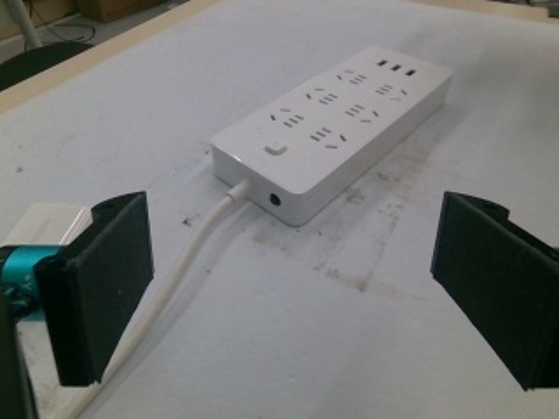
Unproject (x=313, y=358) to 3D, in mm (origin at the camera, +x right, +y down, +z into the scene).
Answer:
(16, 72, 183)

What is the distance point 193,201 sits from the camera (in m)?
0.26

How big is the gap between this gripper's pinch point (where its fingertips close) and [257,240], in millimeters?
127

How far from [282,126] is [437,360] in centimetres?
18.0

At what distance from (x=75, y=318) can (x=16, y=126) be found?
34.6cm

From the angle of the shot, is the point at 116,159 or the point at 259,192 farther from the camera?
the point at 116,159

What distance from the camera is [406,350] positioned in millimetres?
188

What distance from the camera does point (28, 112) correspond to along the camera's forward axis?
347 millimetres

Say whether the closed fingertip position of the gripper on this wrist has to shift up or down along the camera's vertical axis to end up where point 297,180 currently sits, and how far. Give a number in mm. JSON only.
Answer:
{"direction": "up", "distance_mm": 24}

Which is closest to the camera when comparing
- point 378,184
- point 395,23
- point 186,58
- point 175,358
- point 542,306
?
point 542,306

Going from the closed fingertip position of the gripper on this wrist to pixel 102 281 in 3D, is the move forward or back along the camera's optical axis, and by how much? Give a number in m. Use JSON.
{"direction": "back", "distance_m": 0.038}

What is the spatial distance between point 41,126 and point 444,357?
36.1 cm

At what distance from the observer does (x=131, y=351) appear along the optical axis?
18.1cm

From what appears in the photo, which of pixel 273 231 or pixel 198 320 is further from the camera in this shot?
pixel 273 231

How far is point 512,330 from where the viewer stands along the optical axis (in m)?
0.08

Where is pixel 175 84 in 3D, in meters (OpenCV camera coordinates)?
(-0.110, -0.133, 0.394)

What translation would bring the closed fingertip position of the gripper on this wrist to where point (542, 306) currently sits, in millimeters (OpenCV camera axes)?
(45, 12, -40)

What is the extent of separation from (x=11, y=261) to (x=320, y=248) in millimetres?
179

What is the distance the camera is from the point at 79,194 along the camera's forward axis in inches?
10.53

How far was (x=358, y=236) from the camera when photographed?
24.3cm

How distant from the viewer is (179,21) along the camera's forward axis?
521mm

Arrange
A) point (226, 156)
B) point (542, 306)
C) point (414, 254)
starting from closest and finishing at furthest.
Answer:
point (542, 306) < point (414, 254) < point (226, 156)

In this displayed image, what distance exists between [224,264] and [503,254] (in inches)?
6.47

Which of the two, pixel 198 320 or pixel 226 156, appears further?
pixel 226 156

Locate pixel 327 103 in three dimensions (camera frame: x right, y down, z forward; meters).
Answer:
(0.038, -0.084, 0.302)

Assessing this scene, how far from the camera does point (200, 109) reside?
1.175ft

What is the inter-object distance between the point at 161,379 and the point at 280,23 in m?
0.49
